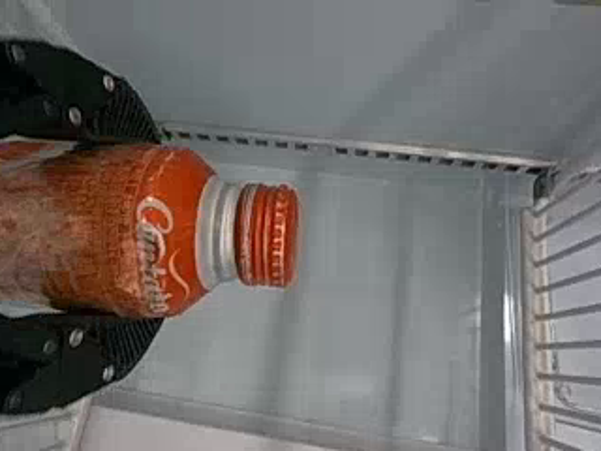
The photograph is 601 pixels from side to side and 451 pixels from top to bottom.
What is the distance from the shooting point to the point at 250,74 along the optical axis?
22.5 centimetres

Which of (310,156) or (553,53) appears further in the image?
(310,156)

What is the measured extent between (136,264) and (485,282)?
24.2cm

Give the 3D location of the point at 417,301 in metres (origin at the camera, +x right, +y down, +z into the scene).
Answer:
(0.081, 0.053, 0.286)

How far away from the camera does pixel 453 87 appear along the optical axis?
8.31 inches

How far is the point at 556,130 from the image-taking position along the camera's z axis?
0.233m

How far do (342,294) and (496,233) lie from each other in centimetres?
11.9

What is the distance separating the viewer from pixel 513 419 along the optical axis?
0.256 m

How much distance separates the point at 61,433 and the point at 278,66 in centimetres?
25.2

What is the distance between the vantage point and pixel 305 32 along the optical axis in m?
0.190

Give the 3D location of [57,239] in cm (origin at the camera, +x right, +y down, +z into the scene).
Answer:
(-8.0, 0.5, 13.1)

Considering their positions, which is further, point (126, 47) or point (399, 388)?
point (399, 388)

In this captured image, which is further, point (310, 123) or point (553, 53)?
point (310, 123)

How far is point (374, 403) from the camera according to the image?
0.882 ft

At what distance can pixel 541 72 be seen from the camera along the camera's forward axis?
0.192 m

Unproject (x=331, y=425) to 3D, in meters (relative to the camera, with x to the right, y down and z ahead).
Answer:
(0.020, 0.131, 0.266)

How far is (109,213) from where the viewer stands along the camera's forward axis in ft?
0.419

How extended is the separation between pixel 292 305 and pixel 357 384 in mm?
68

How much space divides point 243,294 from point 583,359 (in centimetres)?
20.5

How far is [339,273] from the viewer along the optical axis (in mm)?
293

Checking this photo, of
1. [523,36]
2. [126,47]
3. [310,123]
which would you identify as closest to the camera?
[523,36]

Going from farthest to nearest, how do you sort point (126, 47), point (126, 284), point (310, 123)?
1. point (310, 123)
2. point (126, 47)
3. point (126, 284)

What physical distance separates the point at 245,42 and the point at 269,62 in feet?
0.057
